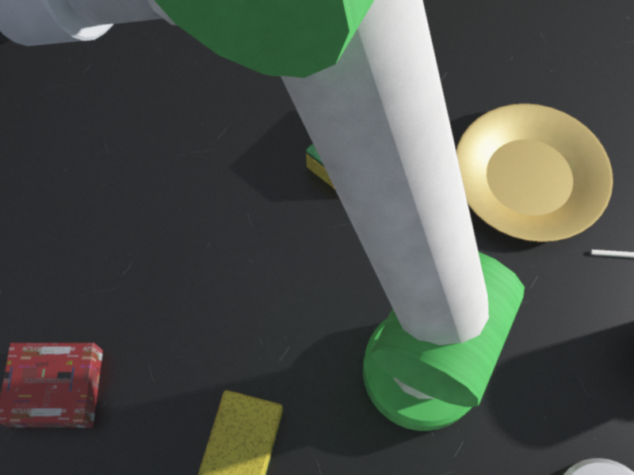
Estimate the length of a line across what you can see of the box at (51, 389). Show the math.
Real span ≈ 7.6 cm
Endpoints: (51, 343), (51, 427)
Span in the image = 427 − 343 = 84 px
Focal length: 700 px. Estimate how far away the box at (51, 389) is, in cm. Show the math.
Depth = focal length × real span / span in the image = 700 × 7.6 / 84 = 63.3 cm
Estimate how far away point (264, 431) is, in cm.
62.4
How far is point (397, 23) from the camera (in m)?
0.25
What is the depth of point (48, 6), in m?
0.37
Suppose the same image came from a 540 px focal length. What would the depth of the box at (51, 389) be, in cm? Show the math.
Depth = focal length × real span / span in the image = 540 × 7.6 / 84 = 48.9 cm
